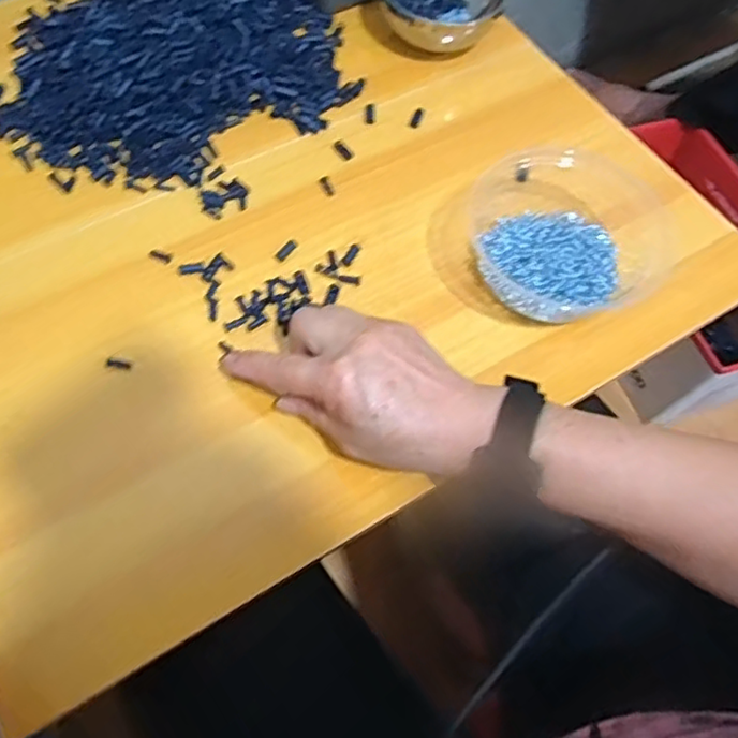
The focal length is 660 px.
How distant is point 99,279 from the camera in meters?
0.465

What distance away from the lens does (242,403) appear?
0.444 m

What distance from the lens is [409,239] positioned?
507mm

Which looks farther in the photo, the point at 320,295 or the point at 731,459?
the point at 320,295

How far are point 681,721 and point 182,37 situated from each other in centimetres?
60.6

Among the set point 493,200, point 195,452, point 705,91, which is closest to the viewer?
point 195,452

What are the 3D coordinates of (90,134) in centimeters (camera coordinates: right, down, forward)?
(-22.7, -19.1, 50.8)

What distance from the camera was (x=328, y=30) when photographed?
59.6 centimetres

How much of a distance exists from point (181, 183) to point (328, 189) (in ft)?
0.385

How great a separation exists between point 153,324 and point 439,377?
0.205 m

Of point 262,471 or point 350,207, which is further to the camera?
point 350,207

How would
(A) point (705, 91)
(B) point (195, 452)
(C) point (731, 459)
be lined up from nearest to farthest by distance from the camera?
(C) point (731, 459), (B) point (195, 452), (A) point (705, 91)

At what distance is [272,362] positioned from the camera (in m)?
0.404

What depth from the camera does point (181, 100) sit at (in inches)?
20.62

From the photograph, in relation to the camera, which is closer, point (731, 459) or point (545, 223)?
point (731, 459)

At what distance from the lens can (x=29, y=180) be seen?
1.617ft

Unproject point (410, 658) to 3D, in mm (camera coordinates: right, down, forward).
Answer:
(27, 200, 492)

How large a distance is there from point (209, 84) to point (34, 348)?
0.263m

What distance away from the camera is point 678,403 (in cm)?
100.0

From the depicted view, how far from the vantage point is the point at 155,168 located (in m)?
0.510

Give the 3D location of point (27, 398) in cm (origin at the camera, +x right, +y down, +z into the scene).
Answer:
(-22.3, 1.9, 41.9)

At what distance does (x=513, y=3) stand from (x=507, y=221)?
66.3 centimetres

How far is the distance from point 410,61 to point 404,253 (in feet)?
0.719
